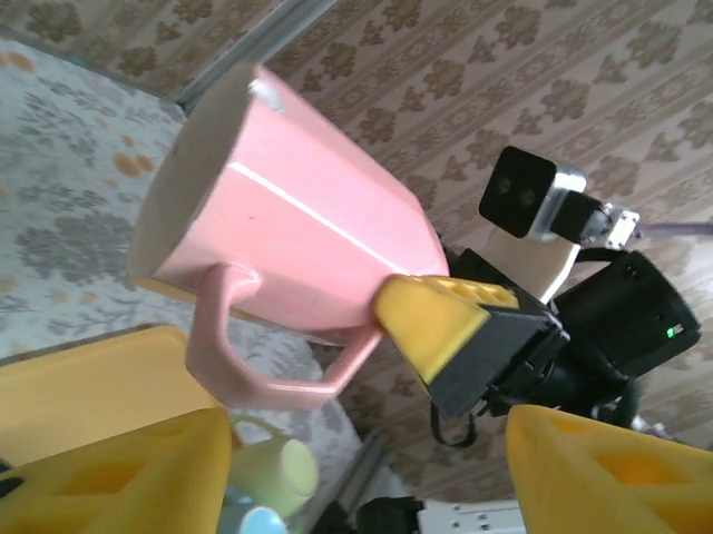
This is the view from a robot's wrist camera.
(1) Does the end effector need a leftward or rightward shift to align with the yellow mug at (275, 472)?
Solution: Left, as far as I can tell.
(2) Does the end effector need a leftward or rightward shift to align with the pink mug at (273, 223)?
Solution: Left, as far as I can tell.
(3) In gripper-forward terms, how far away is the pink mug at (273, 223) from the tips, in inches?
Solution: 1.9 inches.
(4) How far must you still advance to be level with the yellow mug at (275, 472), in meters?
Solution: 0.201 meters ahead.
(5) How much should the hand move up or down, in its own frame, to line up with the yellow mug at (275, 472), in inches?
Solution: Go 10.4 inches down.
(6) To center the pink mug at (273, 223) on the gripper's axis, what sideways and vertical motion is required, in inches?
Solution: Move the gripper 1.1 inches left and 1.1 inches up.
